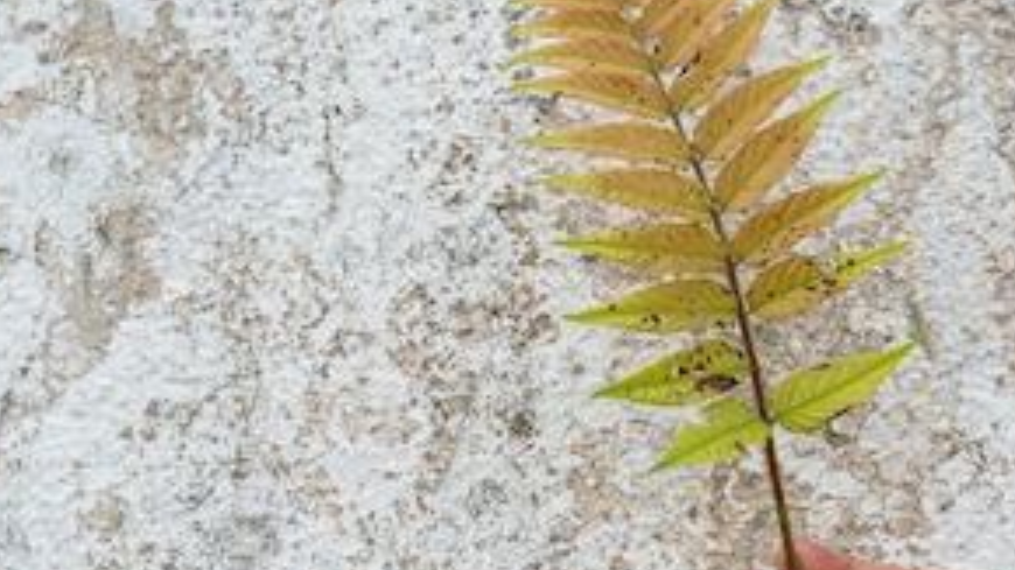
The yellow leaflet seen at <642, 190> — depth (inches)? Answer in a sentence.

The yellow leaflet seen at <642, 190> sits about 26.1 in away.

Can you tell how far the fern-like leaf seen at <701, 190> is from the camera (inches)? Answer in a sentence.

I'd estimate 26.2 in.

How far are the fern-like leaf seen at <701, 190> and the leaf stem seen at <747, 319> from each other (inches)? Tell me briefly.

Estimated: 1.8 in.

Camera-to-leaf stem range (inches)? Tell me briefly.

About 26.9 in from the camera.

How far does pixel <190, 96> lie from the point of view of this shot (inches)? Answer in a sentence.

Its depth is about 29.5 in.

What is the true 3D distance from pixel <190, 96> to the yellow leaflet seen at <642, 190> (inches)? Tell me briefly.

approx 7.1 in

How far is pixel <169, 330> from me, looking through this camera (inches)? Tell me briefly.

Roughly 29.1 in.

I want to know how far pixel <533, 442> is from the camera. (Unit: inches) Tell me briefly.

28.8 in.

